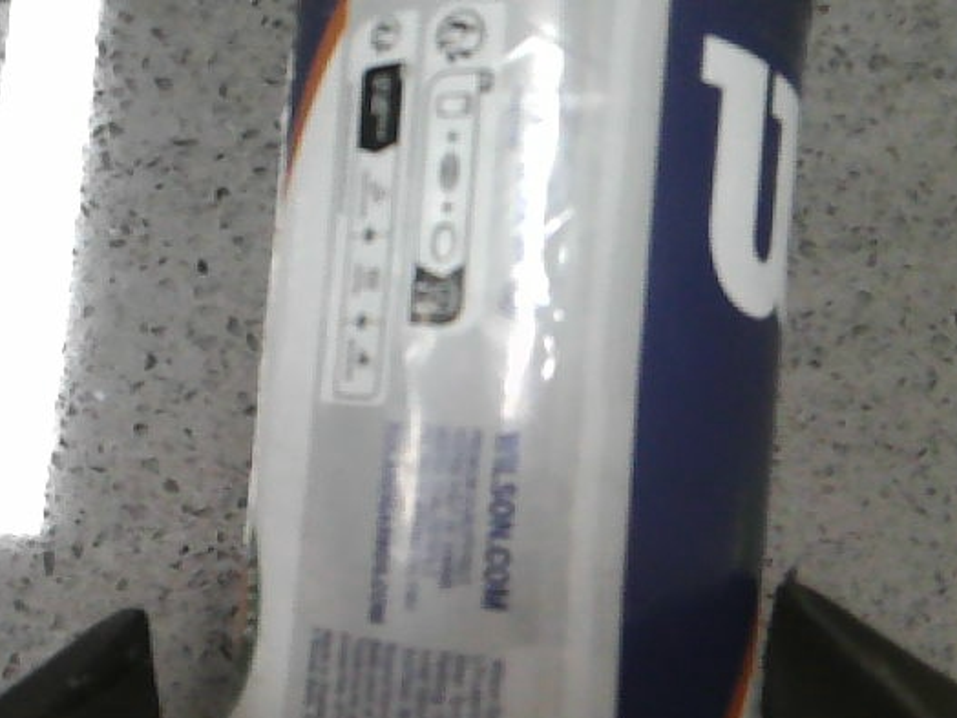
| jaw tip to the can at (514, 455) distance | 4.5 centimeters |
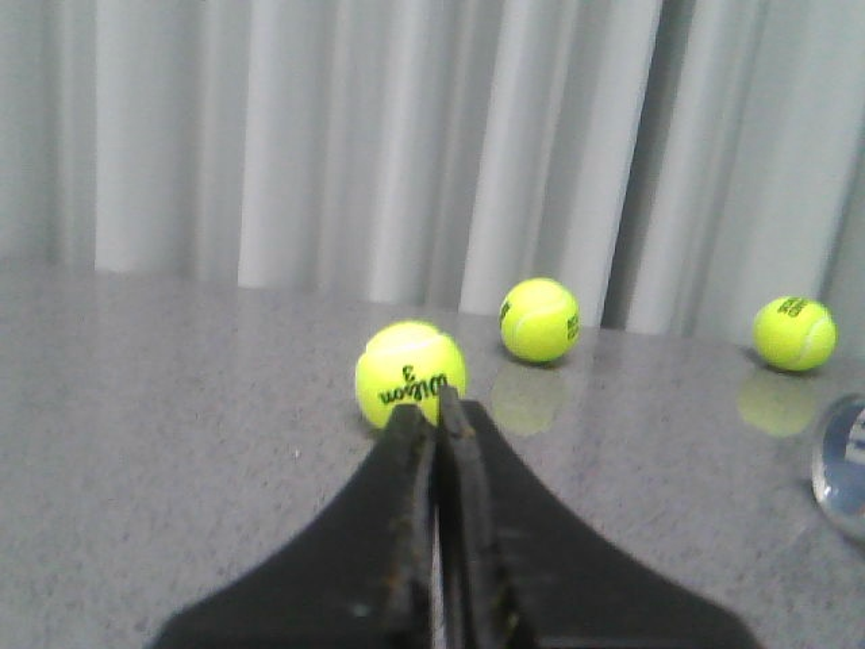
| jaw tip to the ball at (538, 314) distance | 41.2 centimeters |
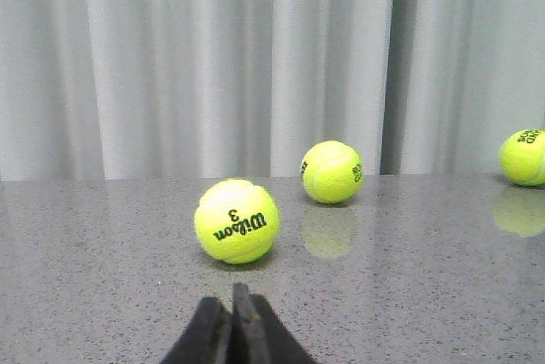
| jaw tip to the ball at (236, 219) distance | 24.4 centimeters |
